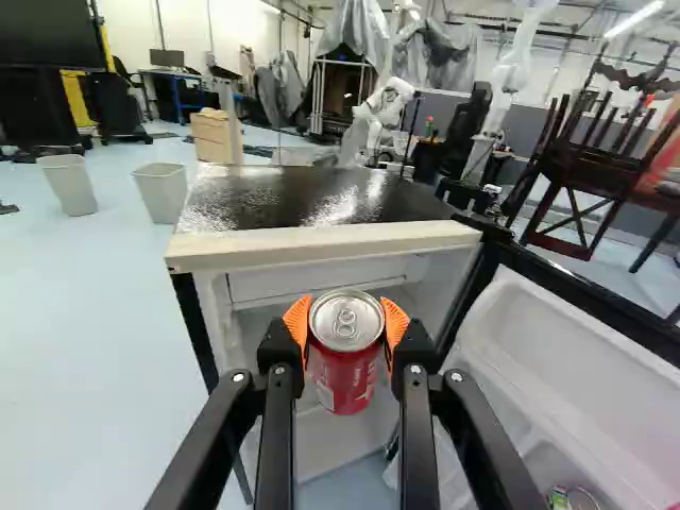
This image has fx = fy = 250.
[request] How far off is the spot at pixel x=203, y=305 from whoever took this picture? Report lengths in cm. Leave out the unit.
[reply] 30.5
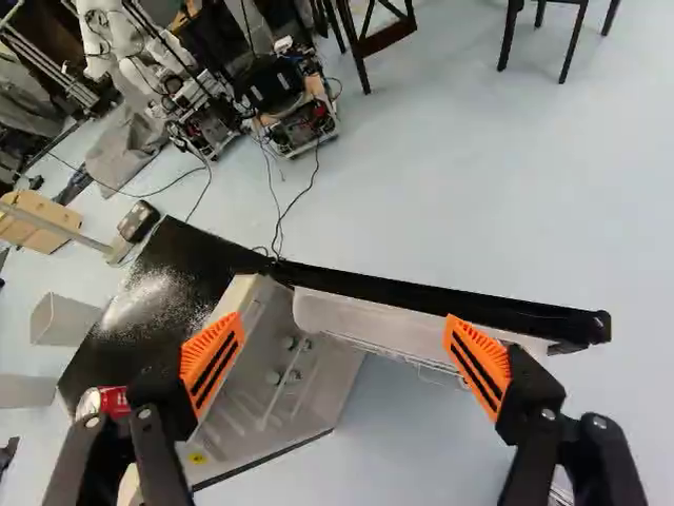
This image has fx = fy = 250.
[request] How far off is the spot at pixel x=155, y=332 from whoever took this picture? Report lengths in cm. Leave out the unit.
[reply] 49.4
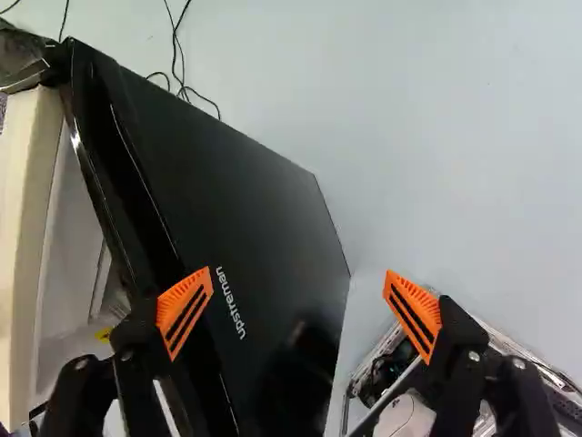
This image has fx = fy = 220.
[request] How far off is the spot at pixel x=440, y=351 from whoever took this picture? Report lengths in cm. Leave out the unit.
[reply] 11.1
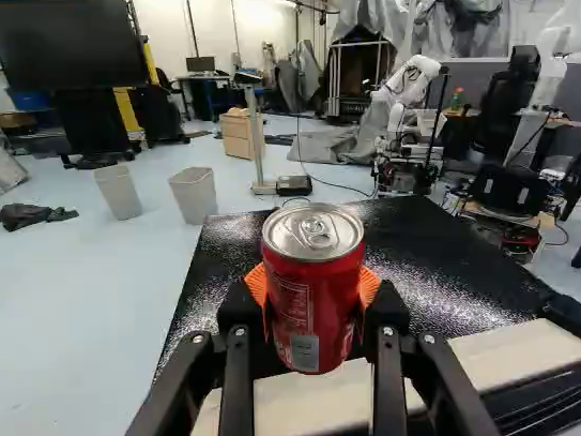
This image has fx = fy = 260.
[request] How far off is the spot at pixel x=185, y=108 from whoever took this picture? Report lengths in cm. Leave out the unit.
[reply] 669.8
